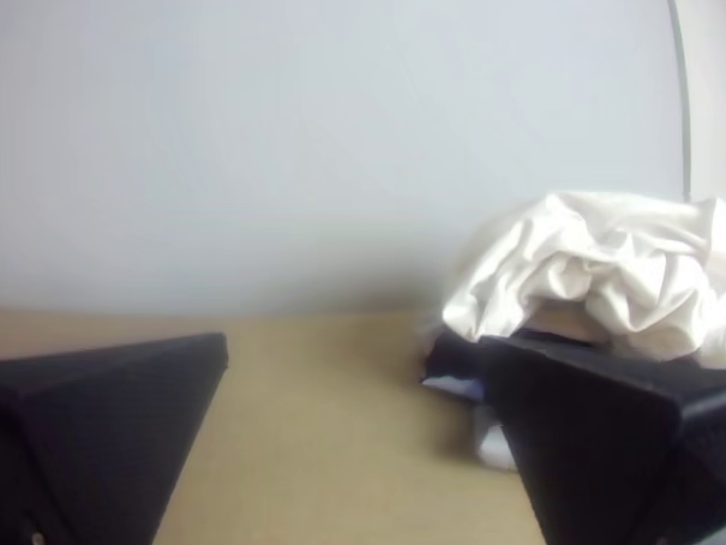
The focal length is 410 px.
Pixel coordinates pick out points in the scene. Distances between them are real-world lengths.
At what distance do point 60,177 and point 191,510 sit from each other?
0.764 metres

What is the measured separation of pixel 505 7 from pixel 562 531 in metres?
0.706

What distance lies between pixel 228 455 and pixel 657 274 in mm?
351

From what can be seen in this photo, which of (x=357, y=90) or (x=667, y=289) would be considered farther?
(x=357, y=90)

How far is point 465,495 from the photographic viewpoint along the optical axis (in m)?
0.256

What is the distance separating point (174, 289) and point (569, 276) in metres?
0.692

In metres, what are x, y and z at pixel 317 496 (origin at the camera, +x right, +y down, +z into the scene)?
(-0.032, 0.165, 0.269)

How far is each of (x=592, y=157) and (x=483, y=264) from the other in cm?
49.5

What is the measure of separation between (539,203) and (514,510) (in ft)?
0.721

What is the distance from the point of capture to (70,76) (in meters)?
0.611

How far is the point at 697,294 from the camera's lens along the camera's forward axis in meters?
0.193

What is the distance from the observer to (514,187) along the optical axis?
2.086ft

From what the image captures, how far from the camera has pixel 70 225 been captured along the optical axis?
71.0 centimetres

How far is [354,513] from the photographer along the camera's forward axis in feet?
0.825

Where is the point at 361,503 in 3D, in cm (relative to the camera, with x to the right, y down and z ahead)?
(0.0, 16.5, 26.0)

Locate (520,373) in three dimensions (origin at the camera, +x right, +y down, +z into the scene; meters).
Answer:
(0.034, 0.023, 0.084)

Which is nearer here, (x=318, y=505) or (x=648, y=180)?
(x=318, y=505)

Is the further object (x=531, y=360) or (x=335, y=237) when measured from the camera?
(x=335, y=237)

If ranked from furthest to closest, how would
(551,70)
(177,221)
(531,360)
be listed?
(177,221), (551,70), (531,360)

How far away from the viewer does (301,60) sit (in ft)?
1.950

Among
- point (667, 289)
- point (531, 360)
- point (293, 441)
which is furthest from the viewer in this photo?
point (293, 441)

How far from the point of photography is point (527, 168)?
62.4 centimetres

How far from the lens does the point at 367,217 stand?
668 millimetres
